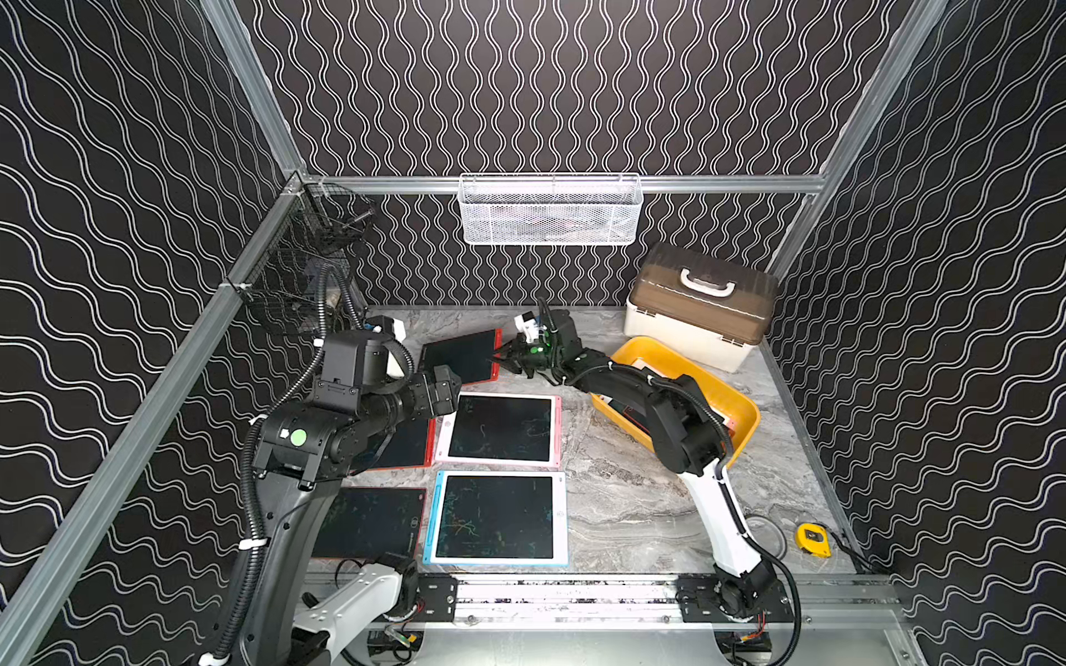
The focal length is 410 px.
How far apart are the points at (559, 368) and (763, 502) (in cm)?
52.1
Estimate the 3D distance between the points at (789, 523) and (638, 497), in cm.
30.7
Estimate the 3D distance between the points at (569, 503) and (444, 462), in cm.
29.0
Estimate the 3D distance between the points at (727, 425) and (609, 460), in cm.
29.6
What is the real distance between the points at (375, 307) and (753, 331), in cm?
104.4
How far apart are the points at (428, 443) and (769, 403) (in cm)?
83.5
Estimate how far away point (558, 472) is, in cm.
91.6
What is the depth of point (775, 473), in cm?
91.8
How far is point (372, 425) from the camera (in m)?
0.477
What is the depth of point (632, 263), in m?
1.155
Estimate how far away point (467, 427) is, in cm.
98.3
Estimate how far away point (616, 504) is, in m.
0.872
